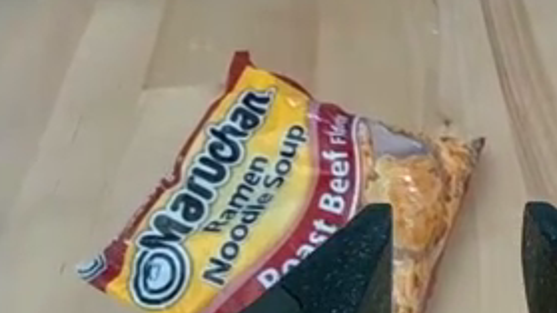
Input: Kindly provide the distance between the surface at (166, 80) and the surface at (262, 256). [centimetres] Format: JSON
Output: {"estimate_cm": 16.4}
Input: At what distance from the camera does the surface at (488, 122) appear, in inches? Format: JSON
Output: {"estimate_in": 11.6}
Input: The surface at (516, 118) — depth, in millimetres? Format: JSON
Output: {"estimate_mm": 293}
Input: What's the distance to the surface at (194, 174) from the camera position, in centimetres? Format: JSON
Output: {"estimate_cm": 24.8}
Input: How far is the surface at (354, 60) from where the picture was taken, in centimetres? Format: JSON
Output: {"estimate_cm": 34.1}
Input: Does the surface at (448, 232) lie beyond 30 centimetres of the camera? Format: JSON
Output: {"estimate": false}
